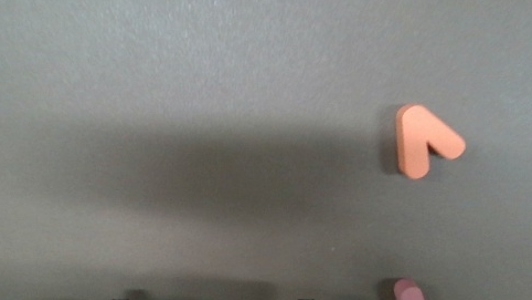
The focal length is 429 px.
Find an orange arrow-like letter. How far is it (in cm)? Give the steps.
Pixel: (424, 139)
Endpoints: (396, 141), (464, 141)
Size in the image = 464 − 396 = 68 px
Actual size ≈ 2.4 cm
Depth = focal length × actual size / size in the image = 429 × 2.4 / 68 = 15.1 cm
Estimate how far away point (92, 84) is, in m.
0.149
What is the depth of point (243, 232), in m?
0.159
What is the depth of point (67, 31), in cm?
14.6
